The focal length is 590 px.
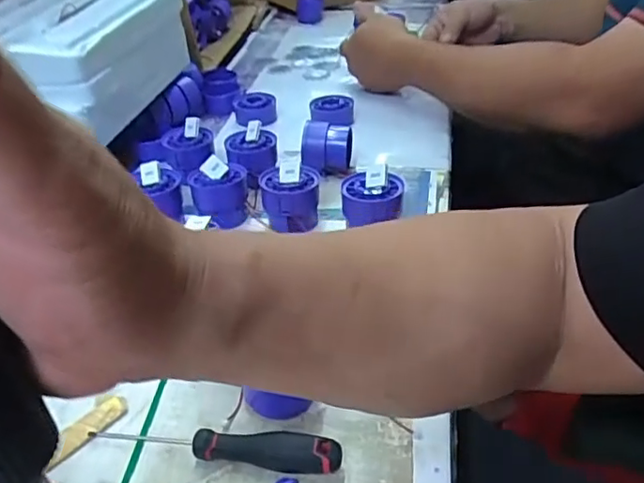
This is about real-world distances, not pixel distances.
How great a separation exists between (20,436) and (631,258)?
0.25 m

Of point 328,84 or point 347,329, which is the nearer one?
point 347,329

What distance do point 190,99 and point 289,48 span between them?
1.053 ft

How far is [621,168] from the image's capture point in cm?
74.8

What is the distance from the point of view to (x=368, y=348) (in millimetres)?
225

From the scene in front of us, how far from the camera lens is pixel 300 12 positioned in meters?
1.17

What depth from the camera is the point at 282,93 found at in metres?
0.90

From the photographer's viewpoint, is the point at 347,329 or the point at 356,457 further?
the point at 356,457

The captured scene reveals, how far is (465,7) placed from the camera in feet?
2.88

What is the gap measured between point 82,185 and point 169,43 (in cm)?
70.3

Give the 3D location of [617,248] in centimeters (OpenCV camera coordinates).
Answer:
(13.3, 0.4, 27.4)

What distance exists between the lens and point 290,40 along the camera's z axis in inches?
41.74

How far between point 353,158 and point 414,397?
45.2cm

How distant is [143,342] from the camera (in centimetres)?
16.4

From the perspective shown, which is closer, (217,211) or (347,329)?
(347,329)

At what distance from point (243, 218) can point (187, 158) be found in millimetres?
103

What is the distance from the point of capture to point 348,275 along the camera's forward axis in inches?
8.63

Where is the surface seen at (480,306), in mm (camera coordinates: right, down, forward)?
(67, 28, 255)

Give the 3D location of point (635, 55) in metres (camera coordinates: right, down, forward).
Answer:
(0.299, -0.177, 0.590)

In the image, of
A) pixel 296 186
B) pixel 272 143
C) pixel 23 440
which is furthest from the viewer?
pixel 272 143

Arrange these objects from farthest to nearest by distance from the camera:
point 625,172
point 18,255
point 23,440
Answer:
point 625,172 → point 23,440 → point 18,255

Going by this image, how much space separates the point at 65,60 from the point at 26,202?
1.624ft

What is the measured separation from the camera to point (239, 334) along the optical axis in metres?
0.19
